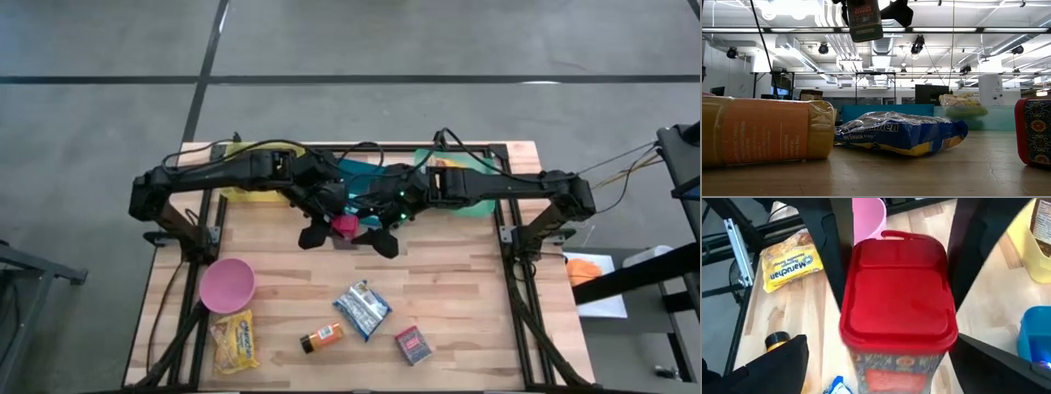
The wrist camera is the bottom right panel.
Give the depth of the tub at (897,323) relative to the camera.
About 3.6 inches
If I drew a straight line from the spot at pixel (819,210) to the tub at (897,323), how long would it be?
About 2.2 inches
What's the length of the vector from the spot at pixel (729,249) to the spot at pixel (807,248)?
About 11.2 inches
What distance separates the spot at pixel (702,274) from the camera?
About 80.6 inches
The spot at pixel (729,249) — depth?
About 24.7 inches
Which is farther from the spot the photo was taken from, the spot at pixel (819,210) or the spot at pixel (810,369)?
The spot at pixel (810,369)
